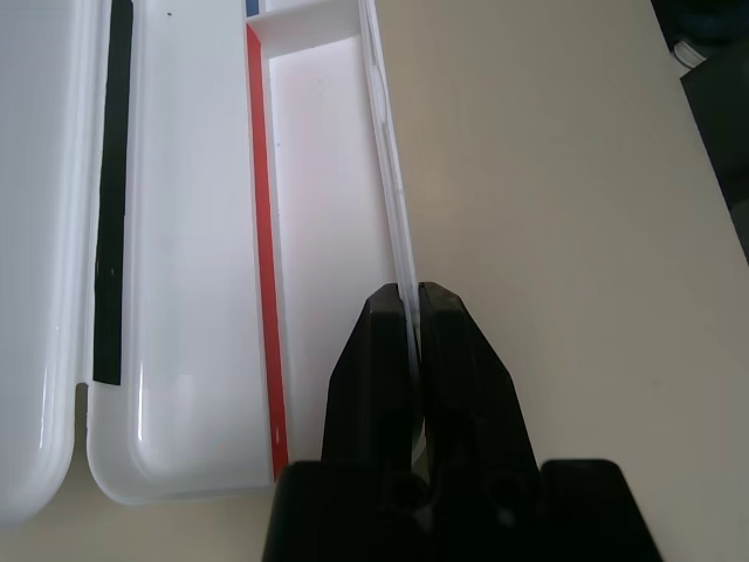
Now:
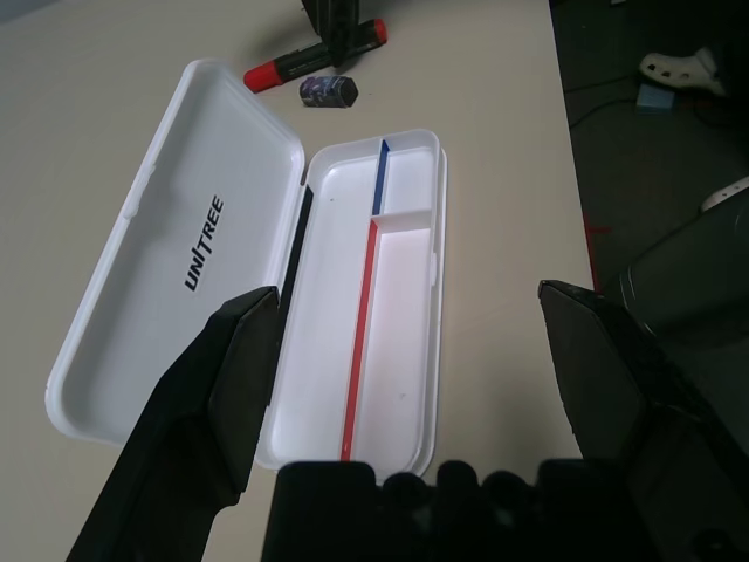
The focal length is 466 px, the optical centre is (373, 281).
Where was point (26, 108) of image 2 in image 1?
out of view
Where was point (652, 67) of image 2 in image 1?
out of view
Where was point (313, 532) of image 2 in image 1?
on the gripper
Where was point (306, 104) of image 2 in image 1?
out of view
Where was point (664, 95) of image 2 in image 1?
out of view
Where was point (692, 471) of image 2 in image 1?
on the gripper
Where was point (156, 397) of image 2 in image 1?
on the gripper
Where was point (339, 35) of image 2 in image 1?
out of view
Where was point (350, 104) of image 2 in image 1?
out of view
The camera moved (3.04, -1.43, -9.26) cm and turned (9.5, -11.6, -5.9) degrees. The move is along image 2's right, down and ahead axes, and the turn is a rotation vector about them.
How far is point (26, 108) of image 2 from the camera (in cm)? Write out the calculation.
In image 1: out of view, so can't triangulate
Depth by eye ≈ 51.3 cm
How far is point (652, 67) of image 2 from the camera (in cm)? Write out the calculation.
In image 1: out of view, so can't triangulate
Depth by eye ≈ 106.6 cm
